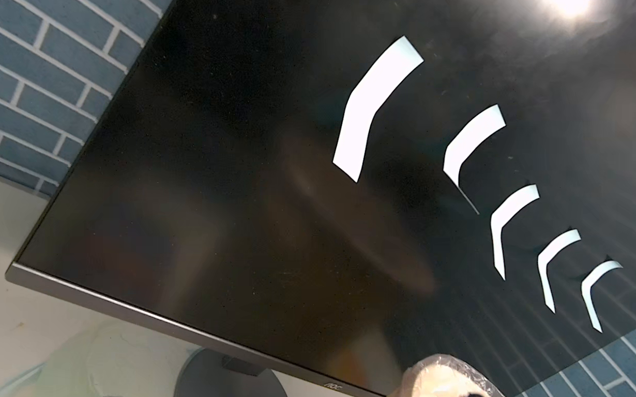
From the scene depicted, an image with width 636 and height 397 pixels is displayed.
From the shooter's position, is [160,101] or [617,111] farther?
[617,111]

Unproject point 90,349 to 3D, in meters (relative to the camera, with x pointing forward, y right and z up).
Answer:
(0.379, -0.263, -0.164)

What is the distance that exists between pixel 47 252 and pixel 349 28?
204 mm

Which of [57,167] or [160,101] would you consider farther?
[57,167]

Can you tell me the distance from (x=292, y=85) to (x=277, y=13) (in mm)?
32

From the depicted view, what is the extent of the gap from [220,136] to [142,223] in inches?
2.76

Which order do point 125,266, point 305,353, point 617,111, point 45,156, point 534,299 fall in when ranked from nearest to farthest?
point 125,266 → point 617,111 → point 305,353 → point 534,299 → point 45,156

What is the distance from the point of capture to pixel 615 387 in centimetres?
65.7

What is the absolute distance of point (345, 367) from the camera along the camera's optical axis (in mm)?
365

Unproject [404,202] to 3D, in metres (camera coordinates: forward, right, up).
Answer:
(0.248, 0.059, -0.003)

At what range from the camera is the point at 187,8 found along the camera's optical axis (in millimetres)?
146

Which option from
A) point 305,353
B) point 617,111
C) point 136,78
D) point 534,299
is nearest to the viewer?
point 136,78

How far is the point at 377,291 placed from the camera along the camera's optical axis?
30.0 centimetres

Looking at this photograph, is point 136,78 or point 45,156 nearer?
point 136,78

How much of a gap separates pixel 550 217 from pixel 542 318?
154mm

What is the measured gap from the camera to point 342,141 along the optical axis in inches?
8.13

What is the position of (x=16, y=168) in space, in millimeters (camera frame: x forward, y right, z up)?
(452, -420, 40)

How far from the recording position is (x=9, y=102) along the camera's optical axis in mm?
403

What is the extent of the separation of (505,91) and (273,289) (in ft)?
0.648

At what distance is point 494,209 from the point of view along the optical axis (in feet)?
0.908

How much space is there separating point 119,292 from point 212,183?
0.101m

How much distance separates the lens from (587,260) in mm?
351

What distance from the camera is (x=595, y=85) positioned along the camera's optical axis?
0.761 feet
